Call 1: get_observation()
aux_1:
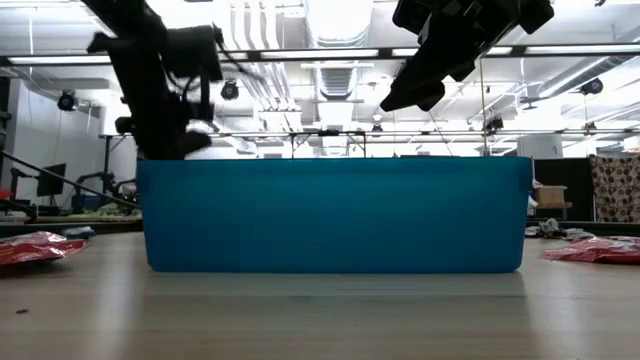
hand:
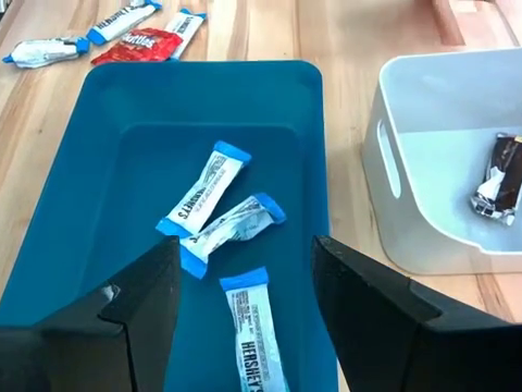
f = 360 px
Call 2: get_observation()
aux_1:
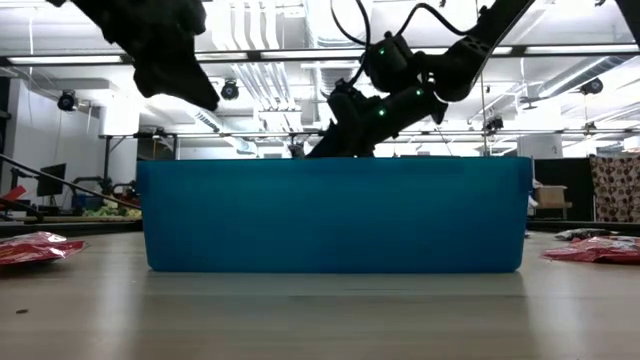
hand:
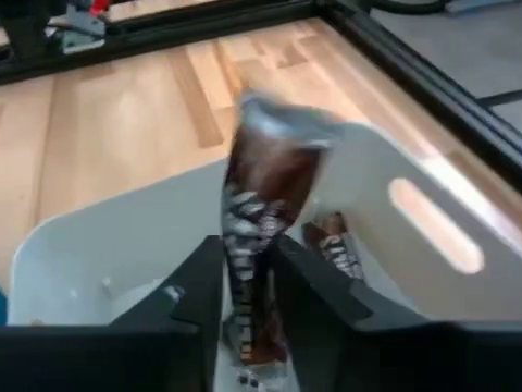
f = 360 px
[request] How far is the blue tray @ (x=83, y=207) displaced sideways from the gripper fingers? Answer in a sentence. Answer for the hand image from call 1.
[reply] Seen from the wrist camera, the blue tray @ (x=83, y=207) is offset from the fingertips by 11.7 cm left.
